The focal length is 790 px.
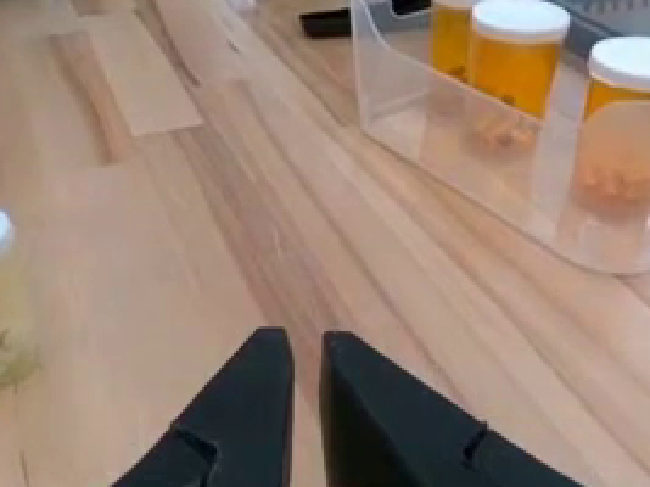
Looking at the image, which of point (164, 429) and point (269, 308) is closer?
point (164, 429)

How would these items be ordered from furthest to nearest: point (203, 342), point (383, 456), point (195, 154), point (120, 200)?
point (195, 154) > point (120, 200) > point (203, 342) > point (383, 456)

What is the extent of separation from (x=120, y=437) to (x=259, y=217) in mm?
141

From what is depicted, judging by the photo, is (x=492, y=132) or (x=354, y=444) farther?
(x=492, y=132)

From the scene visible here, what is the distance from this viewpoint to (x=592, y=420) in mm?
286

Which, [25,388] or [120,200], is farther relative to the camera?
[120,200]

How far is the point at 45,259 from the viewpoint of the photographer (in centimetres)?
34.7

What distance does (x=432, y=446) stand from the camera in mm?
73

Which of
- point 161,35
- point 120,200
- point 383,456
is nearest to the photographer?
point 383,456

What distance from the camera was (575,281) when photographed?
34.6cm

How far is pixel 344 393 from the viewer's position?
0.091 metres

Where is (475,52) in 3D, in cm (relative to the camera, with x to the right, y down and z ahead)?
(7.2, -9.3, 39.0)

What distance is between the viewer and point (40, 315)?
1.038 feet

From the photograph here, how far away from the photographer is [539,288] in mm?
341

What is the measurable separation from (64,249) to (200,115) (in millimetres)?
144

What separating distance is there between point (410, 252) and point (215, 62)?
240 millimetres

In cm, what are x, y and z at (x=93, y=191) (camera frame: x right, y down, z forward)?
(-11.9, -2.7, 39.3)

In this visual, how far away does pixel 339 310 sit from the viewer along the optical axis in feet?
1.068

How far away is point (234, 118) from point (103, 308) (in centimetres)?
17.8

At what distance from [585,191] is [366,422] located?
0.276 meters

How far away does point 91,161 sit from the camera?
0.416 metres

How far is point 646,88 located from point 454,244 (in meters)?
0.102

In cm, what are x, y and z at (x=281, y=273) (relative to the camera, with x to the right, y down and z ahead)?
(-2.0, 1.3, 34.3)
